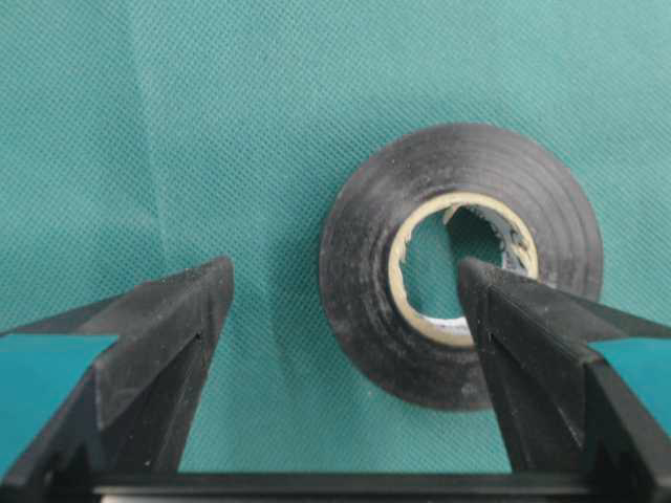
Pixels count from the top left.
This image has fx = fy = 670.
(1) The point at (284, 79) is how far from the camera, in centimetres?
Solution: Roughly 17.4 centimetres
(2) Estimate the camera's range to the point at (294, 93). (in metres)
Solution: Roughly 0.174 metres
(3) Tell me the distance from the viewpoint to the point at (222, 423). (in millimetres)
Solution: Roughly 175 millimetres
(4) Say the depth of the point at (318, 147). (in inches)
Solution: Roughly 6.9 inches
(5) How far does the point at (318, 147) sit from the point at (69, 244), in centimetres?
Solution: Roughly 6.8 centimetres
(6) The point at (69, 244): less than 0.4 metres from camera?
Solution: Yes
